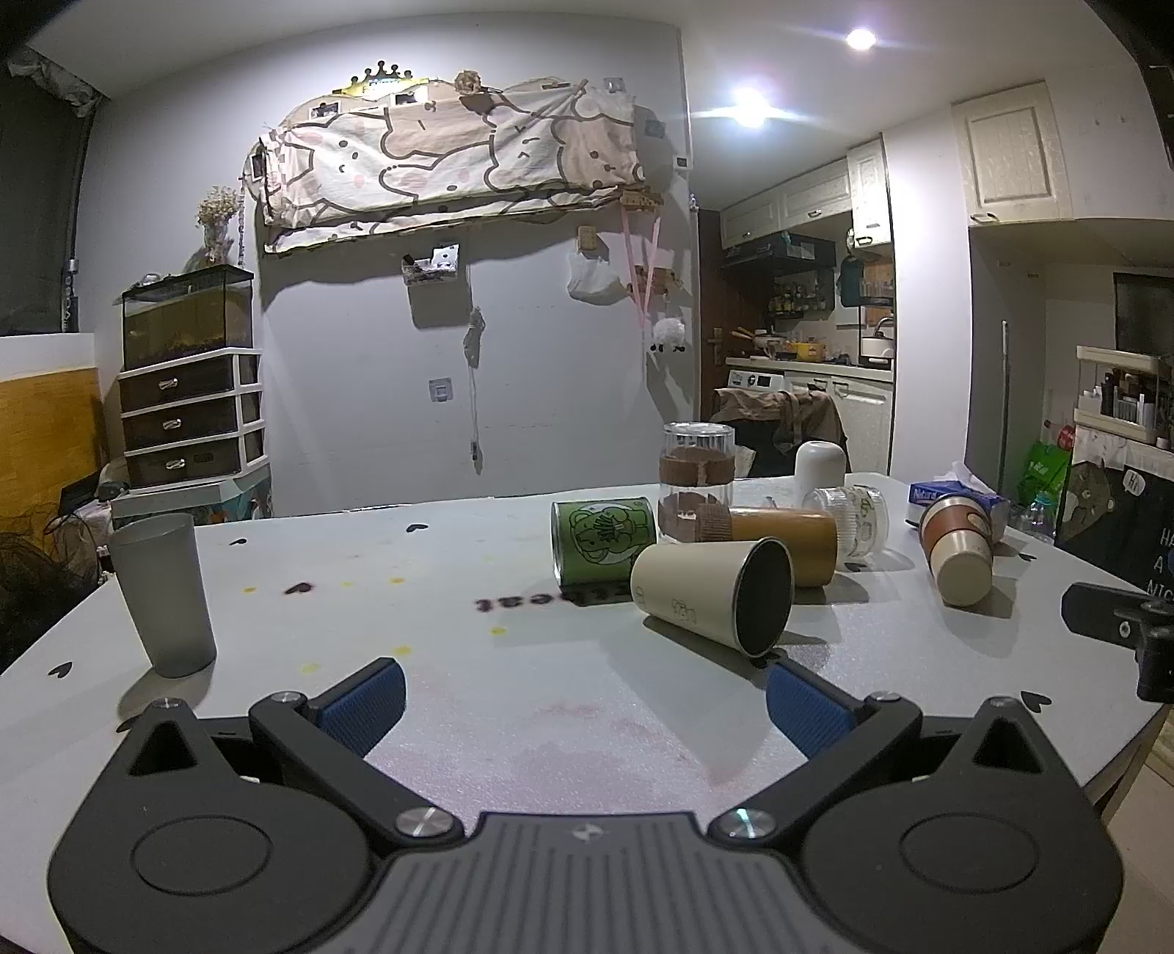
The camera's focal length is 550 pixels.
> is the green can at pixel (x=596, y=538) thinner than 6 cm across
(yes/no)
No.
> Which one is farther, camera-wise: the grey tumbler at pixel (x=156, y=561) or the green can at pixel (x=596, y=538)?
The farther one is the green can.
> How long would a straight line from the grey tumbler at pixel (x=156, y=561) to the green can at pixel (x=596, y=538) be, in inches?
roughly 13.6 in
